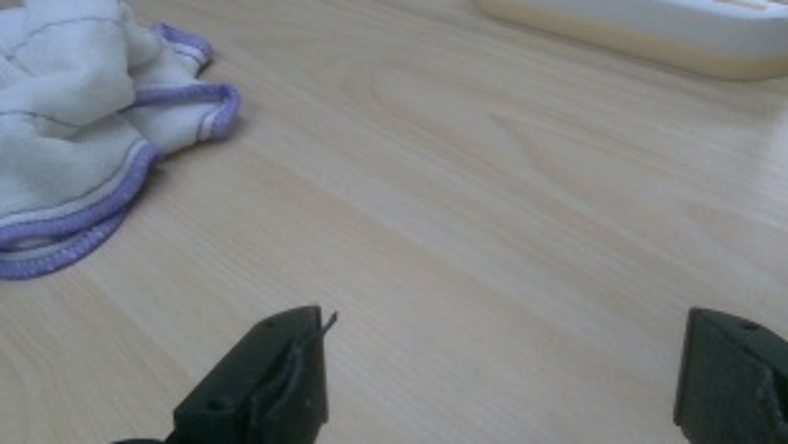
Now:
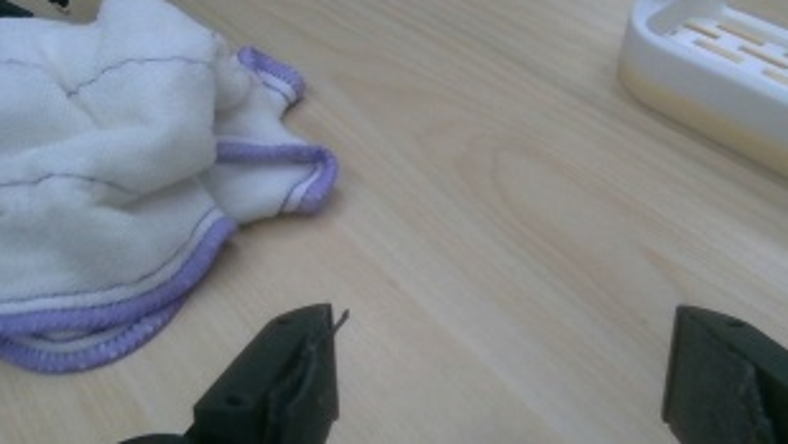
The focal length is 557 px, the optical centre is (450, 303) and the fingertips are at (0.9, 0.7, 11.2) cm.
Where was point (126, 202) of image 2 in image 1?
[66, 135]
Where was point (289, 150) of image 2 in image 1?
[197, 89]
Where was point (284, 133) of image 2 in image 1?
[193, 80]
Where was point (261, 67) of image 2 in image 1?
[173, 39]
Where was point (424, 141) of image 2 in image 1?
[314, 74]
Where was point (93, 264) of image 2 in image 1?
[46, 182]
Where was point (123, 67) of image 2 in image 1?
[46, 30]
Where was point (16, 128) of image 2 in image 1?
out of view
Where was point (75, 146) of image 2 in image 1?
[16, 90]
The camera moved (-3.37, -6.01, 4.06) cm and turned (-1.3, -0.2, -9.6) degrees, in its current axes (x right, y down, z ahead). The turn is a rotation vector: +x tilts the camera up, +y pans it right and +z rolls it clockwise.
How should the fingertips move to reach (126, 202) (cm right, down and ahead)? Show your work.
In image 1: (66, 135)
Lens distortion: small
With the camera's turn undone = (66, 135) rotated by (1.3, 0.2, 9.6) degrees = (100, 59)
Disparity in y = 59 − 202 = -143 px
Pixels from centre = 59 − 303 = -244 px
Depth = (focal length × move down − pixels from centre × move ahead) ÷ disparity = (557 × (-6.01) − (-244) × 4.06) ÷ (-143) = (-3347.57 − (-990.64)) ÷ (-143) = -2356.93 ÷ (-143) = 16.5 cm
Right of the camera = (x − centre x) × depth ÷ focal length = (126 − 450) × 16.5 ÷ 557 = -9.6 cm
Down from the camera = (y − centre y) × depth ÷ focal length = (202 − 303) × 16.5 ÷ 557 = -3.0 cm
From the fingertips = (right, down, depth) − fingertips = (-9.6, -3.0, 16.5) − (0.9, 0.7, 11.2) = (-10.5, -3.7, 5.3) cm
Between the fingers? no
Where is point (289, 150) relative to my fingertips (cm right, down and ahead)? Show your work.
In image 1: (197, 89)
Lens distortion: small
With the camera's turn undone = (197, 89) rotated by (1.3, 0.2, 9.6) degrees = (237, 35)
Disparity in y = 35 − 150 = -115 px
Pixels from centre = 35 − 303 = -268 px
Depth = (focal length × move down − pixels from centre × move ahead) ÷ disparity = (557 × (-6.01) − (-268) × 4.06) ÷ (-115) = (-3347.57 − (-1088.08)) ÷ (-115) = -2259.49 ÷ (-115) = 19.6 cm
Right of the camera = (x − centre x) × depth ÷ focal length = (289 − 450) × 19.6 ÷ 557 = -5.7 cm
Down from the camera = (y − centre y) × depth ÷ focal length = (150 − 303) × 19.6 ÷ 557 = -5.4 cm
From the fingertips = (right, down, depth) − fingertips = (-5.7, -5.4, 19.6) − (0.9, 0.7, 11.2) = (-6.6, -6.1, 8.4) cm
Between the fingers? no
